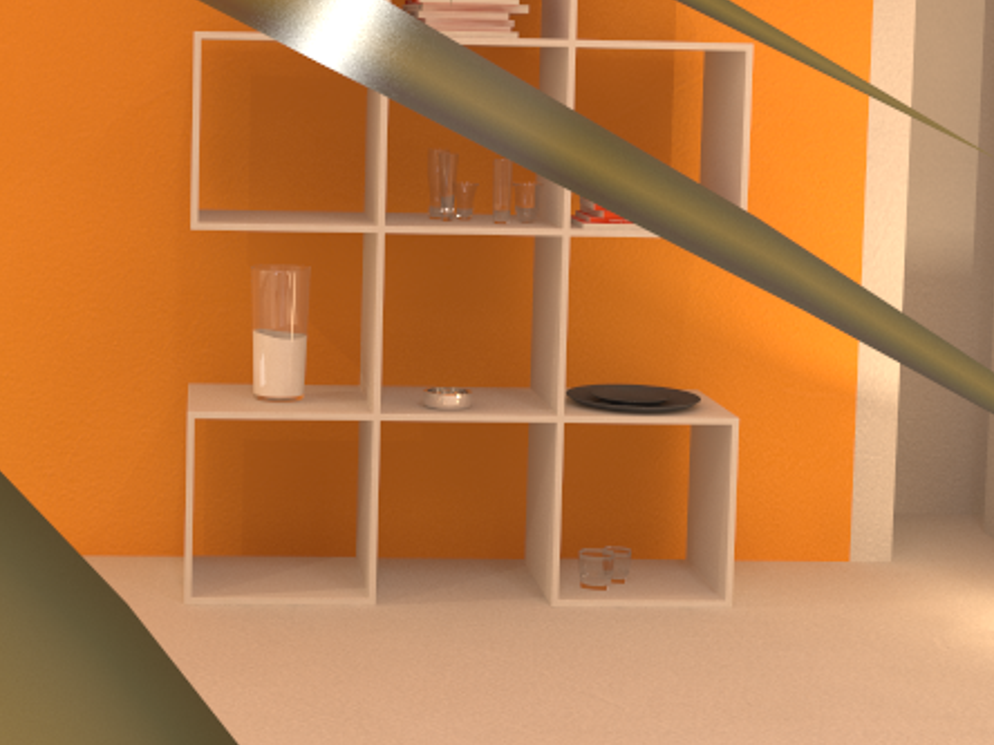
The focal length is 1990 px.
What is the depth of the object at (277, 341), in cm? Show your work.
Endpoints: (280, 266), (280, 400)
True span ≈ 29.3 cm
Span in the image = 400 − 266 = 134 px
Depth = focal length × true span ÷ span in the image = 1990 × 29.3 ÷ 134 = 435.1 cm
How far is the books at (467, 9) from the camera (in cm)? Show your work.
Endpoints: (407, 9), (529, 8)
True span ≈ 26.4 cm
Span in the image = √((529 − 407)² + (9 − 8)²) = 122 px
Depth = focal length × true span ÷ span in the image = 1990 × 26.4 ÷ 122 = 430.6 cm
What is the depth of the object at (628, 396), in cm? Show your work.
Endpoints: (592, 397), (681, 400)
True span ≈ 19.8 cm
Span in the image = √((681 − 592)² + (400 − 397)²) = 89 px
Depth = focal length × true span ÷ span in the image = 1990 × 19.8 ÷ 89 = 442.7 cm
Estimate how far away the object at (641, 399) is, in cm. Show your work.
Endpoints: (567, 399), (699, 399)
True span ≈ 29.2 cm
Span in the image = 699 − 567 = 132 px
Depth = focal length × true span ÷ span in the image = 1990 × 29.2 ÷ 132 = 440.2 cm
